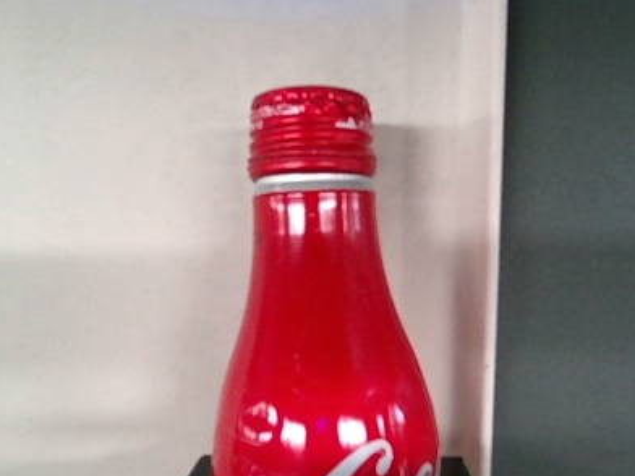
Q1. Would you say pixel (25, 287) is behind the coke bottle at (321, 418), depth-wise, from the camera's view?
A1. Yes

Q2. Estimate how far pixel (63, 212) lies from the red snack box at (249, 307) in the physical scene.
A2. There isn't a red snack box in this view.

